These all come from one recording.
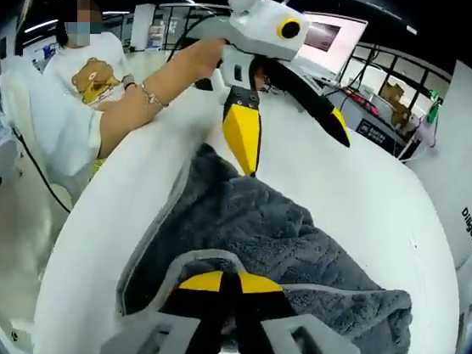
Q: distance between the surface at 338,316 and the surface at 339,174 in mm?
253

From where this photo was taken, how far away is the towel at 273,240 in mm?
133

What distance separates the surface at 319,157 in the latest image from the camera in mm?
313

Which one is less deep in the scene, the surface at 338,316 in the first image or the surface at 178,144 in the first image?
surface at 338,316 in the first image

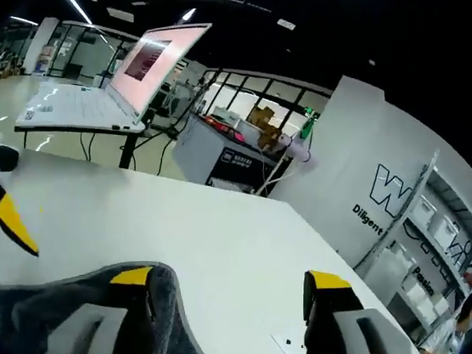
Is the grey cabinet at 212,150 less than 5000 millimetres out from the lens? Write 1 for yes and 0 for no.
1

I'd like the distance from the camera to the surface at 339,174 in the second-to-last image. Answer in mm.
293

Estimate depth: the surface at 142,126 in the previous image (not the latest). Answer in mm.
246

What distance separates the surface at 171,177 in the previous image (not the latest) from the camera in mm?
192

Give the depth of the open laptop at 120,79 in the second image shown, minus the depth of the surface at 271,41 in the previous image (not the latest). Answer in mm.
234

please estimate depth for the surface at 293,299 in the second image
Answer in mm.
292

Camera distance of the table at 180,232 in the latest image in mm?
315

